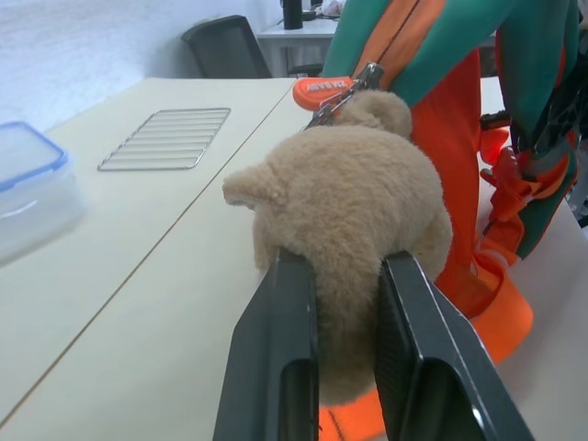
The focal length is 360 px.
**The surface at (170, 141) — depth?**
About 59.3 cm

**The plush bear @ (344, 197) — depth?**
About 8.0 cm

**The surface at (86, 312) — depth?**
About 32.0 cm

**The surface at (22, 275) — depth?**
About 36.3 cm

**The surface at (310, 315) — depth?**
About 6.2 cm

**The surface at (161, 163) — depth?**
About 52.7 cm

